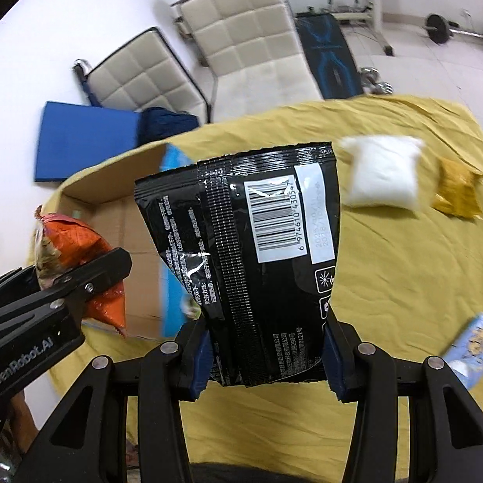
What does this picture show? A black gripper holds a shiny black packet above a table with a yellow cloth, where an open cardboard box and a few other packets can be seen, with chairs behind.
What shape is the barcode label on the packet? Rectangular
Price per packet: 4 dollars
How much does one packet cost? 4 dollars
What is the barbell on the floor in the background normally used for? Lifting weights for exercise
If I'm looking through this camera, how far away is the yellow packet near (459, 191), in cm? ~24.4 cm
What does the white barcode label near (276, 222) measure across, in cm? ~1.8 cm
